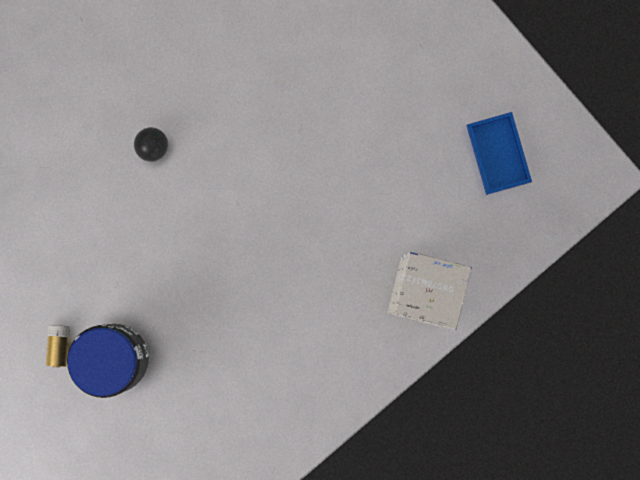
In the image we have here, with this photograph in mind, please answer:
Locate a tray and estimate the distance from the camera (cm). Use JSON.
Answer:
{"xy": [499, 153], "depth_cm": 214.1}

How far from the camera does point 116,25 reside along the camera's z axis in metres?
2.148

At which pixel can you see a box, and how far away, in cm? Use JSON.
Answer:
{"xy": [429, 290], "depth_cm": 193.3}

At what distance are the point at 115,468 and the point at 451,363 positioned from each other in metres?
0.902

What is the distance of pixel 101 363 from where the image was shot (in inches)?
78.80

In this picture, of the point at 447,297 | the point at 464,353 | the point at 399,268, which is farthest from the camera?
the point at 464,353

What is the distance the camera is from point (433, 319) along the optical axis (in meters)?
1.932

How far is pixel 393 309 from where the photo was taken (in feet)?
6.541

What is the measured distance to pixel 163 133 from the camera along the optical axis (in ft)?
6.942

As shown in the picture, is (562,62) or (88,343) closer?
(88,343)

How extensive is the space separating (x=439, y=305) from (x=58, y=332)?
0.488 metres

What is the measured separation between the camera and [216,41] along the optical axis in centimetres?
214.7

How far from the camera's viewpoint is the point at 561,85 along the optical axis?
214.7cm

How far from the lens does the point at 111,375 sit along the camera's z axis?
200.1cm

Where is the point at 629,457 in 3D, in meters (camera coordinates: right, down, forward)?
(0.518, 0.364, 2.887)

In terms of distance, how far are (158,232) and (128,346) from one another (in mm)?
192

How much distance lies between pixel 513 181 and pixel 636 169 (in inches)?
6.07

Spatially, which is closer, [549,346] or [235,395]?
[235,395]

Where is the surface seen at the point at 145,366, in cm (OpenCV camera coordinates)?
(-21.2, 15.4, 209.6)
